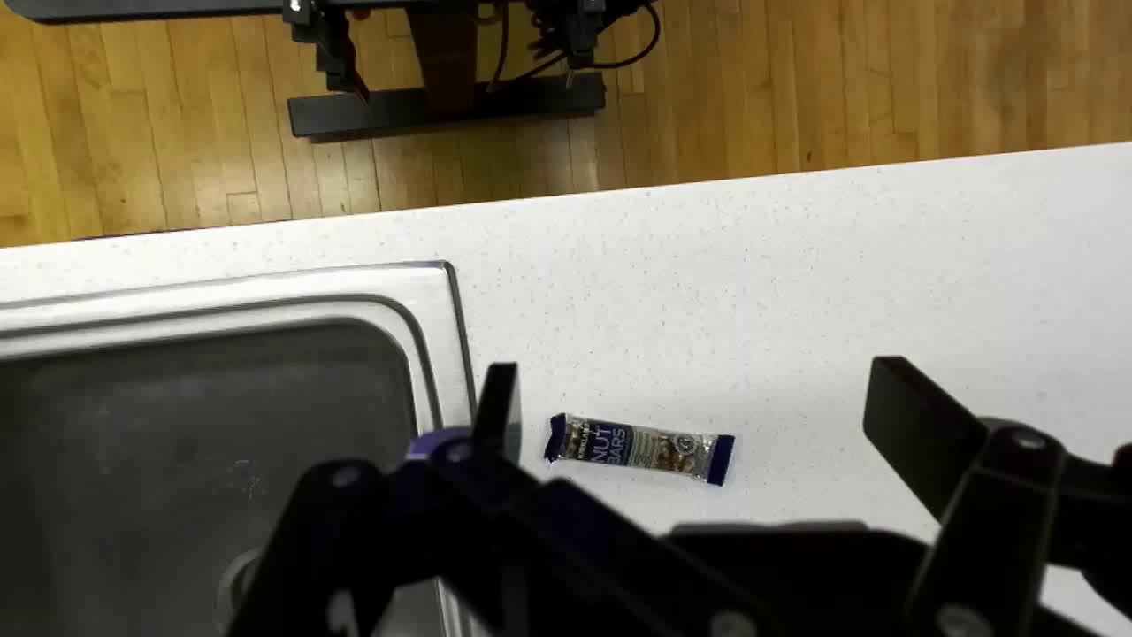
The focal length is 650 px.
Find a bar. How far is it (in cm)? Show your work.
Position in the image: (639, 448)
Edge pixels: (549, 435), (730, 461)
Span in pixels = sqrt((730 - 549)**2 + (461 - 435)**2) = 183 px
Physical span ~ 16.2 cm
Distance = focal length * physical span / span in pixels = 650 * 16.2 / 183 = 57.5 cm
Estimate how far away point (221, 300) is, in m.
0.494
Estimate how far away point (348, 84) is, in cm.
54.0
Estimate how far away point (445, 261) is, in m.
0.521
